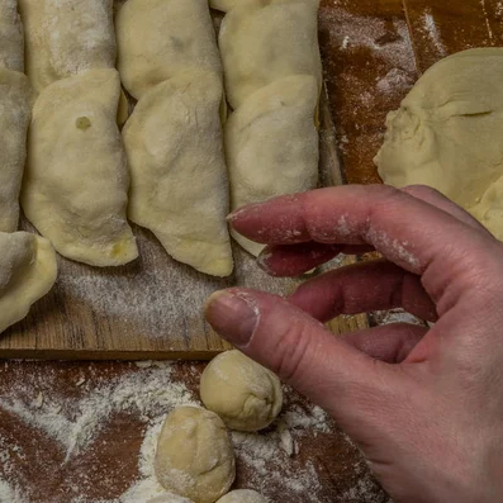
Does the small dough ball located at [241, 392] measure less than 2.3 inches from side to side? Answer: yep
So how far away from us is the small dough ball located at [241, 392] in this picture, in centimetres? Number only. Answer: 41.6
